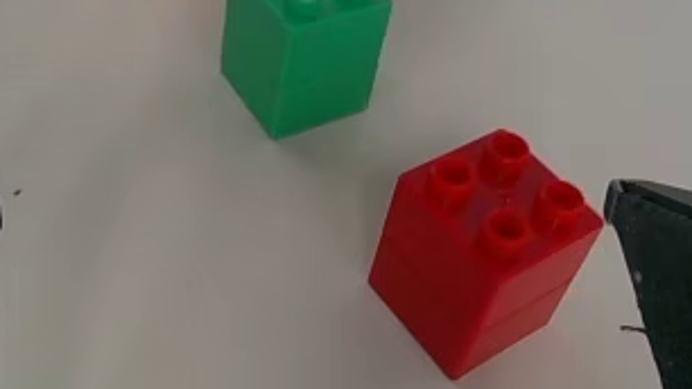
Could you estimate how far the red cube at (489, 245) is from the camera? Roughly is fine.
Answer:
17cm
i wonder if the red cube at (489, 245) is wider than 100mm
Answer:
nope
